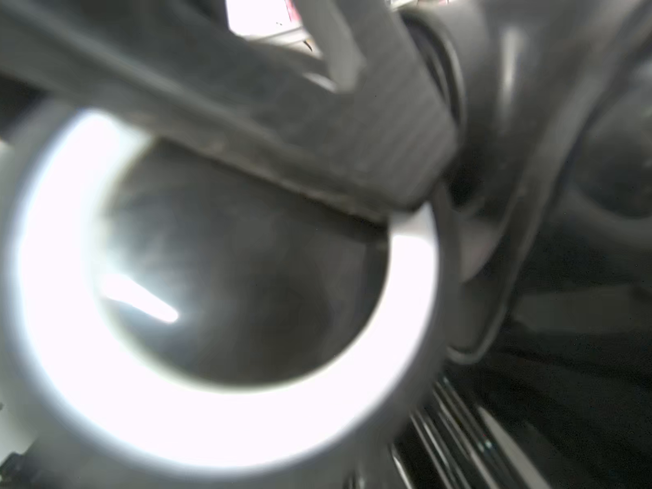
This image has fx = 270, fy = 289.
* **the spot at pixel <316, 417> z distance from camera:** 0.035 metres.
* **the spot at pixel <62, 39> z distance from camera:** 0.026 metres.
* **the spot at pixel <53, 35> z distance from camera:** 0.026 metres.
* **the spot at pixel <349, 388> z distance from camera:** 0.036 metres.
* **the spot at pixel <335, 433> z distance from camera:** 0.034 metres.
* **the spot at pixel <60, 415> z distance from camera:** 0.030 metres.
